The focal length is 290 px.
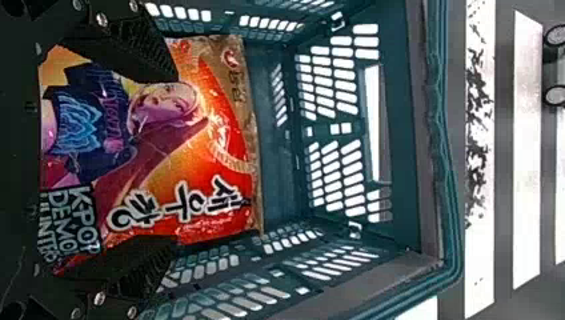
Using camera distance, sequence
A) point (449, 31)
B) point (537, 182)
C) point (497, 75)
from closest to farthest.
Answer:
point (449, 31), point (497, 75), point (537, 182)

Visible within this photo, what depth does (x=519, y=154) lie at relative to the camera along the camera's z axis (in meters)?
2.346

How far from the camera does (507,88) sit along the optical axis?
221.8 cm

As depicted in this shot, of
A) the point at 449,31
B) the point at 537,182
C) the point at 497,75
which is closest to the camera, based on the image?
the point at 449,31

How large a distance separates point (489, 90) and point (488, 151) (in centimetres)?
44.4

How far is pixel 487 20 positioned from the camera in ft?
6.689

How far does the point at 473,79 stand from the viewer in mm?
1952

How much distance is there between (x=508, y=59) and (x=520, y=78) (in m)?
0.249

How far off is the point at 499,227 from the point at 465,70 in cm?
122.9

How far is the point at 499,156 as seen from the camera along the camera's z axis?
2.166 meters

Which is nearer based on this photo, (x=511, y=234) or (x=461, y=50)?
(x=461, y=50)

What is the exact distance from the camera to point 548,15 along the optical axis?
2.594m

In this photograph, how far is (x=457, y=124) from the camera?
1856 mm

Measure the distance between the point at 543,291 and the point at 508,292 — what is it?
28.39 inches

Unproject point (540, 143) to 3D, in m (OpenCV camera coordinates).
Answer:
(2.311, -0.138, 2.567)

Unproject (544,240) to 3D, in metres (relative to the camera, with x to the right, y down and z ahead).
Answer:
(2.420, 0.759, 2.651)

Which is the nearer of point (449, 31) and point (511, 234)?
point (449, 31)

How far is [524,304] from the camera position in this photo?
243.4 centimetres

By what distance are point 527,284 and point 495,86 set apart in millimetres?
1737

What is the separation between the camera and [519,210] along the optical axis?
2.362 metres

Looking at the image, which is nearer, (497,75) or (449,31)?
(449,31)

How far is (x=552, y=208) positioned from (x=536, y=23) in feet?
5.599

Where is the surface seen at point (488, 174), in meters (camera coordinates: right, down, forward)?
(1.494, 0.111, 2.081)
